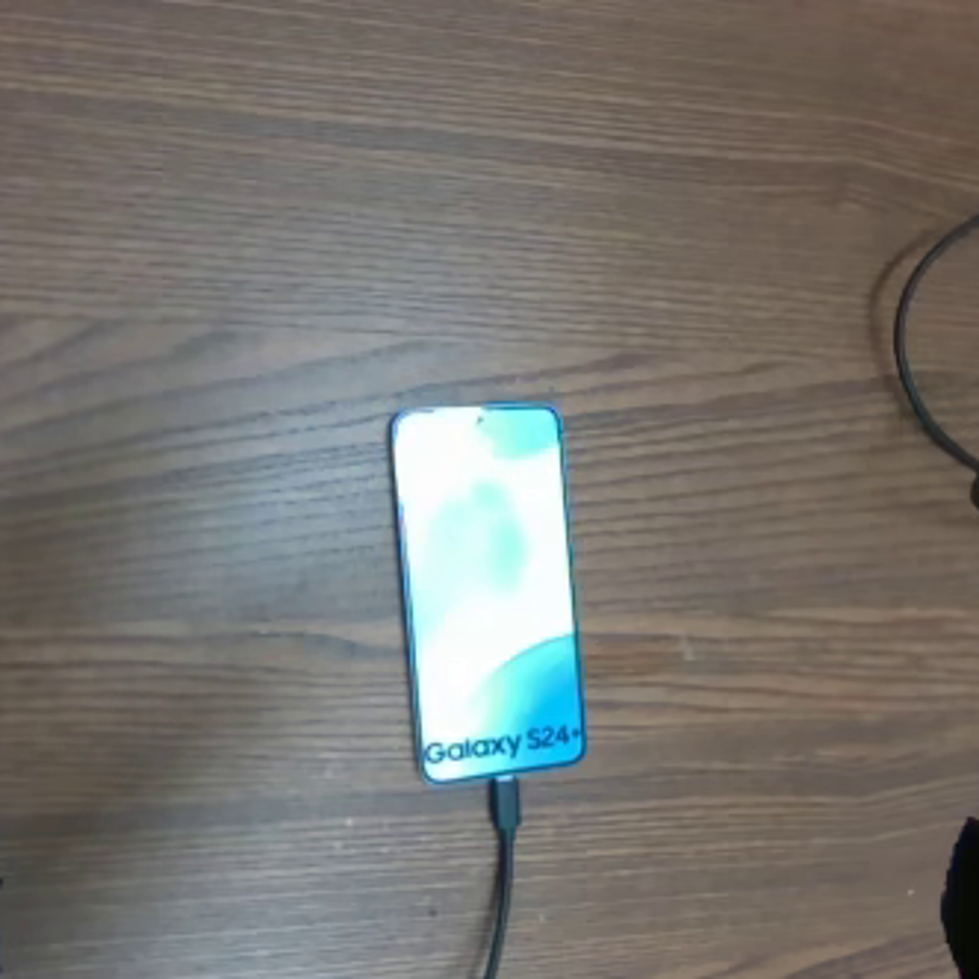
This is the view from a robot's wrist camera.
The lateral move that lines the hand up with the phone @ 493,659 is 2.0 centimeters to the right.
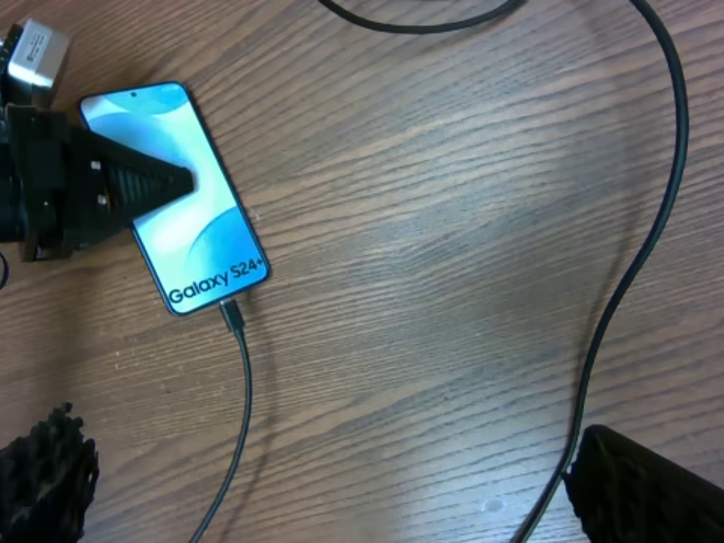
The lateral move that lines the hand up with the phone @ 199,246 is 10.1 centimeters to the left.
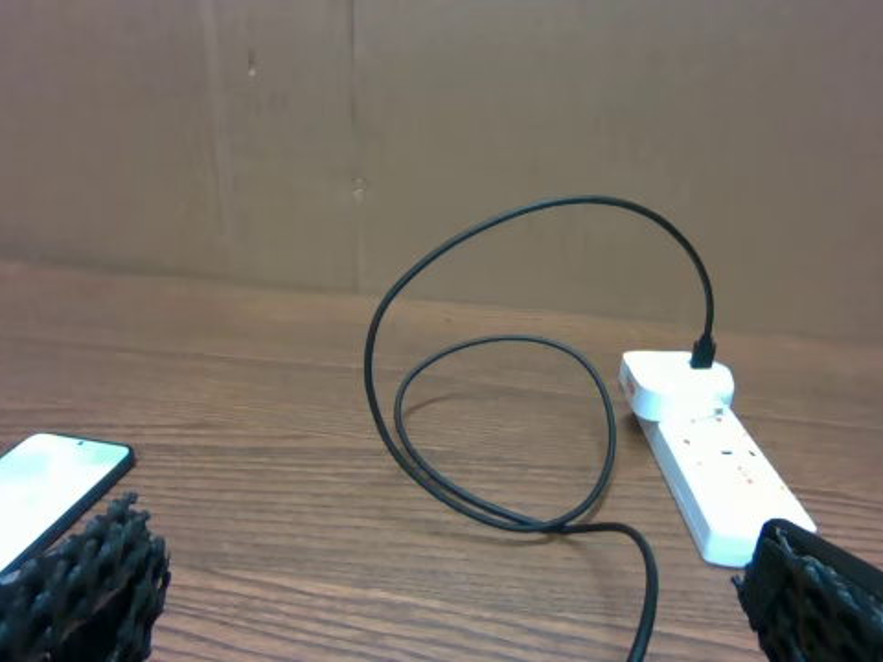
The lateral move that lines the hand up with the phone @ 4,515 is 25.2 centimeters to the left.
